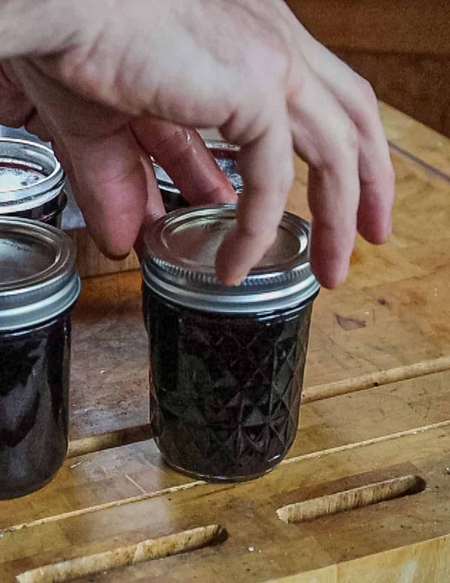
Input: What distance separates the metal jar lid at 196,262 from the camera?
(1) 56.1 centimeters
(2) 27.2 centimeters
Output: 1
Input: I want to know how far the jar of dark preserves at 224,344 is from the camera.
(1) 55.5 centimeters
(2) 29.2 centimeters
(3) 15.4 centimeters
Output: 1
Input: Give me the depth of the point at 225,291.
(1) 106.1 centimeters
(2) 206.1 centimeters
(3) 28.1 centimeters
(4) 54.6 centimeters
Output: 4
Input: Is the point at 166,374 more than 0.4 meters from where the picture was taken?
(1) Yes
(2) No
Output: 1
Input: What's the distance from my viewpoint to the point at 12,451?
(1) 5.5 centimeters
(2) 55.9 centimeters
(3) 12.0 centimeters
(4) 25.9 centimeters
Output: 2
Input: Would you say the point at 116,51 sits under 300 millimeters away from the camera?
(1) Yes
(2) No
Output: 2
